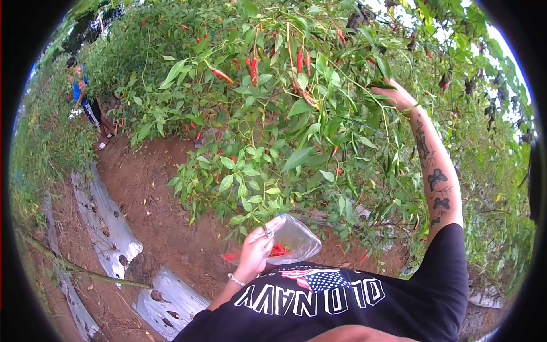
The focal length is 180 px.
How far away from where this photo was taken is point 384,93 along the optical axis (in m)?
0.26

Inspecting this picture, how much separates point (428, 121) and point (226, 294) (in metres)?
0.53

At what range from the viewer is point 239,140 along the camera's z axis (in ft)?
1.62

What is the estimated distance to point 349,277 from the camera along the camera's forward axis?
240mm

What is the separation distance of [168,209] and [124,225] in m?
0.51

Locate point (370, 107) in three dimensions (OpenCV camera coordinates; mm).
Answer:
(214, -164, 328)

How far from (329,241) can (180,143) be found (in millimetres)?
1844

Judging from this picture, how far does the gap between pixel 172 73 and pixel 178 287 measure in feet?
4.30

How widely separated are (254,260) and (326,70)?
1.193 feet

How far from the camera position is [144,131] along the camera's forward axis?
1.314ft

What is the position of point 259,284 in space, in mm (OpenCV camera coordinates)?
(-28, 177, 258)

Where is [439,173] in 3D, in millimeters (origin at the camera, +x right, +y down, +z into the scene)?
(293, -12, 208)

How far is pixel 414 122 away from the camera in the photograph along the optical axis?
24.0cm

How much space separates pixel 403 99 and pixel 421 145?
0.304 ft

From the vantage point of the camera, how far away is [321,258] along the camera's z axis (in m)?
1.35

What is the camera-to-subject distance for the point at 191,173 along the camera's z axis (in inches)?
19.52

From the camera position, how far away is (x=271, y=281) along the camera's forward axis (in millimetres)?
262

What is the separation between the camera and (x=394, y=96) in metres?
0.24
